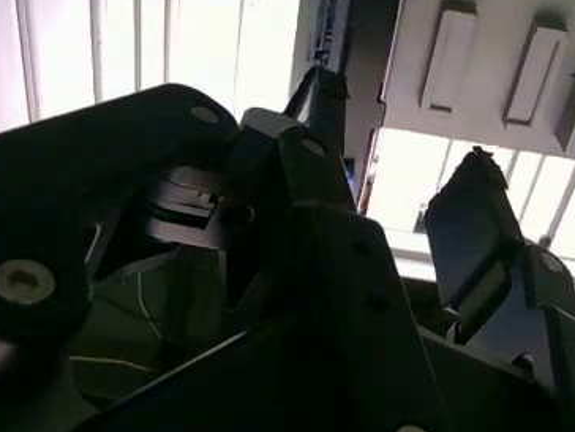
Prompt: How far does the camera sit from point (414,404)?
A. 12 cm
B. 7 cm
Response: B

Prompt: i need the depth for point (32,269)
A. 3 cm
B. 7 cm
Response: B

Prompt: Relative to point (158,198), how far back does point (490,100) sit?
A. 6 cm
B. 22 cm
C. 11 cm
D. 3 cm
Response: B

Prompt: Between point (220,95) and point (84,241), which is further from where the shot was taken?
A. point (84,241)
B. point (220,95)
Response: B

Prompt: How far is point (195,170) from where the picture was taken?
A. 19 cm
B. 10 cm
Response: B

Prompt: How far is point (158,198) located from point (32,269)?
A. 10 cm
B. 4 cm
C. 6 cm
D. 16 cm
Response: B

